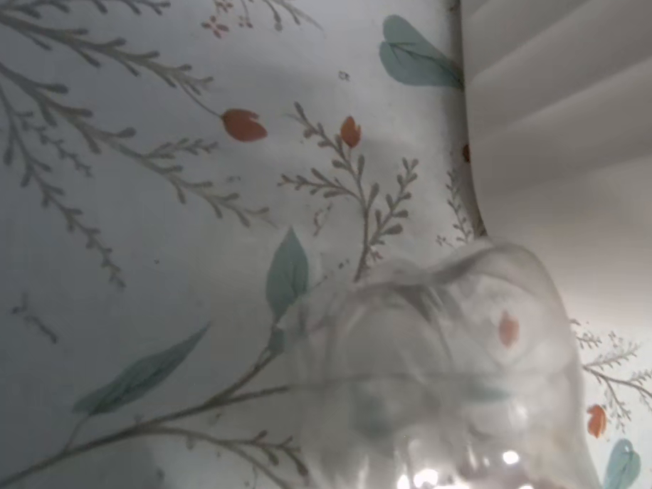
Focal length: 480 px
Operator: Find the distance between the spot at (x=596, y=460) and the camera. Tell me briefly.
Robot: 15.9 centimetres or so.
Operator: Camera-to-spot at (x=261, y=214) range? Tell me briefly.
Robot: Estimated at 12.6 centimetres.
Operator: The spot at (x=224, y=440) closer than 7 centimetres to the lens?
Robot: no
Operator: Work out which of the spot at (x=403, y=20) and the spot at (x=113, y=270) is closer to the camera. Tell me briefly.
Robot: Looks like the spot at (x=113, y=270).
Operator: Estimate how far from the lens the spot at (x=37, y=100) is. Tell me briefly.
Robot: 11.3 centimetres or so.
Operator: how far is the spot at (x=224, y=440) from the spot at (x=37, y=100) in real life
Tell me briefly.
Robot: Close to 7.7 centimetres.
